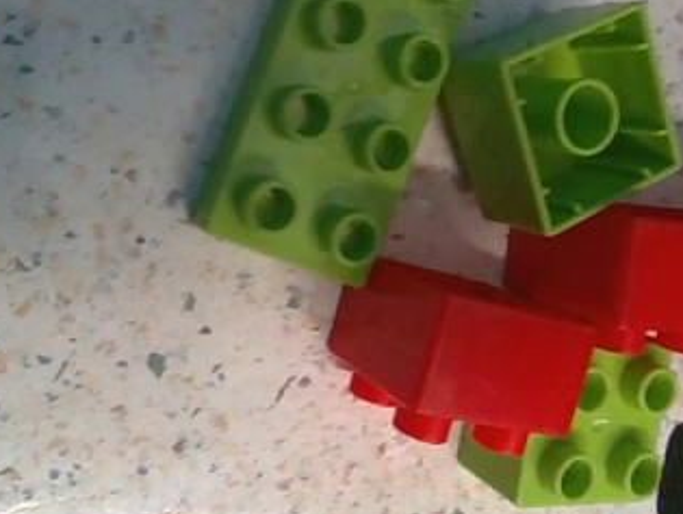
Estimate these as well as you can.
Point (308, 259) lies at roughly 5.6 inches from the camera.
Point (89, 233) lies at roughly 5.3 inches from the camera.
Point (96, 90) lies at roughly 5.2 inches from the camera.
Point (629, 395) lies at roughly 6.5 inches from the camera.
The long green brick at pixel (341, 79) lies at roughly 5.5 inches from the camera.
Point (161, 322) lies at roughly 5.7 inches from the camera.
